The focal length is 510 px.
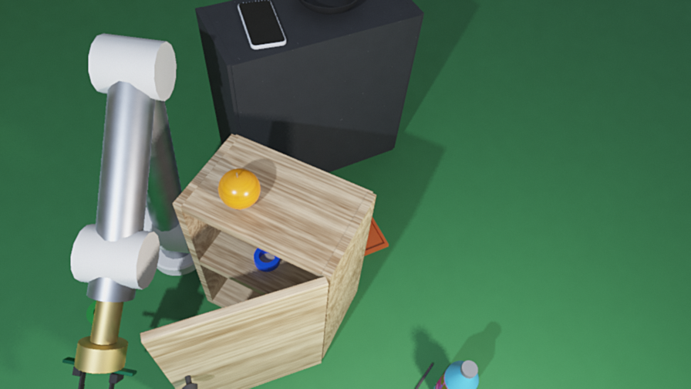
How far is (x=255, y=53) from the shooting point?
100.4 cm

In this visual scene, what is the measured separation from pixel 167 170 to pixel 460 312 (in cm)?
73.0

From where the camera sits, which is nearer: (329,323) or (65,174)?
(329,323)

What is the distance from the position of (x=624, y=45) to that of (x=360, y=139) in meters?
1.172

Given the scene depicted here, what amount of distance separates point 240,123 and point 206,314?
0.492 m

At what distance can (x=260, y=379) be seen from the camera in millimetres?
1040

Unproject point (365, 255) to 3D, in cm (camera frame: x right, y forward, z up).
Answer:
(4.9, 126.7, -15.2)

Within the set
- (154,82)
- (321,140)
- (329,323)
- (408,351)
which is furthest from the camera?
(321,140)

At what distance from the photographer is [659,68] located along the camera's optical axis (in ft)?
5.889

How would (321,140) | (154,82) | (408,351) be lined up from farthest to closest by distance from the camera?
(321,140) > (408,351) > (154,82)

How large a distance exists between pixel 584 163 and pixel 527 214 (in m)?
0.288

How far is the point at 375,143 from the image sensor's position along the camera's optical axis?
1.417 m

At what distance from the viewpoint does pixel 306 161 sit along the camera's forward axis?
1.329 m

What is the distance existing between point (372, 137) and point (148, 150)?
667 mm

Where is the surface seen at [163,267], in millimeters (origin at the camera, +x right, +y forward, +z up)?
(-422, 1177, -169)

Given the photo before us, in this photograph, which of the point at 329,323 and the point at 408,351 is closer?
the point at 329,323

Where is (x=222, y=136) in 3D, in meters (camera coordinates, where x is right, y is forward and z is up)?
(-0.330, 1.357, 0.154)

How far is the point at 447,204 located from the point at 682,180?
725 mm

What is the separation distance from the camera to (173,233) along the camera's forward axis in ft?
3.616

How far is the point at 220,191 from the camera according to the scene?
82.0 cm

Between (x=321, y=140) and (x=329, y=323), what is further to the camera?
(x=321, y=140)

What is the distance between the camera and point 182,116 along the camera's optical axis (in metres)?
1.502

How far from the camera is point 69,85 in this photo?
5.075ft
